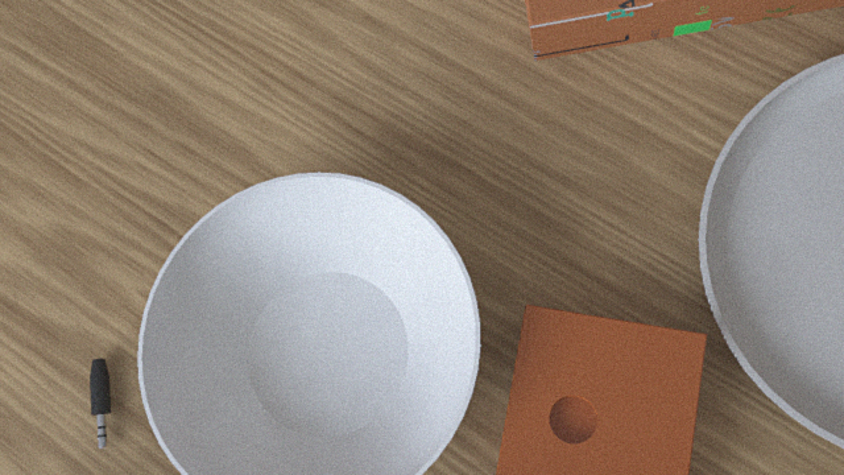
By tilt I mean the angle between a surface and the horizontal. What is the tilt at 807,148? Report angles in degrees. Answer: 0
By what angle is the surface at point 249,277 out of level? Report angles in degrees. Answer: 37
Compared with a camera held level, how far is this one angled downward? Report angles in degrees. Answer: 72
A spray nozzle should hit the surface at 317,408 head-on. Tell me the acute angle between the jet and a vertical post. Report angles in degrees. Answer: 0
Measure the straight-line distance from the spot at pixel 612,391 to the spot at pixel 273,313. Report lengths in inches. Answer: 6
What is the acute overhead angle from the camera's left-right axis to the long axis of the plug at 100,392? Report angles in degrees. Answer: 82
